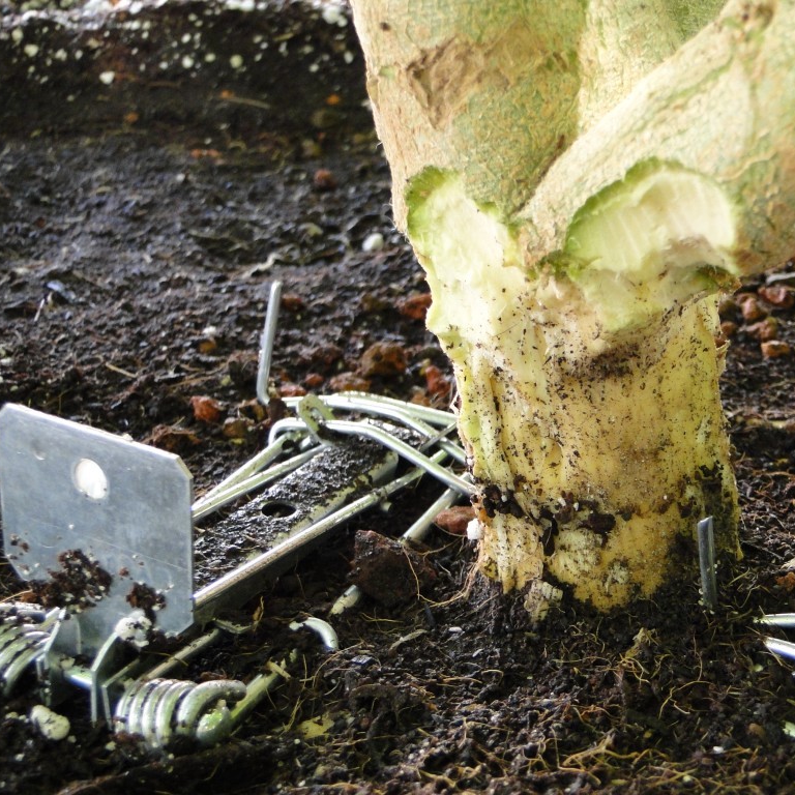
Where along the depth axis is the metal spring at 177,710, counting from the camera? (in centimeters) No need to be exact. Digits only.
32
